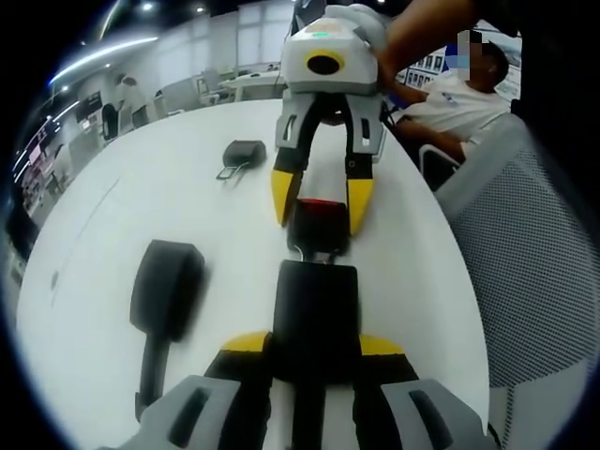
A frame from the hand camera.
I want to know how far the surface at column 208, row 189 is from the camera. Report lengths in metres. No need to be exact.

About 0.21m

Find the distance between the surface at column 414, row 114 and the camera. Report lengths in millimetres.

About 687mm

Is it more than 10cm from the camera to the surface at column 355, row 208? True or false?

True

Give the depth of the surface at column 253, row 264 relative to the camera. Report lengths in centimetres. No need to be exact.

About 15cm

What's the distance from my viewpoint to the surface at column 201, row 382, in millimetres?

About 54mm

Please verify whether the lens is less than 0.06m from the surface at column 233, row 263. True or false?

False

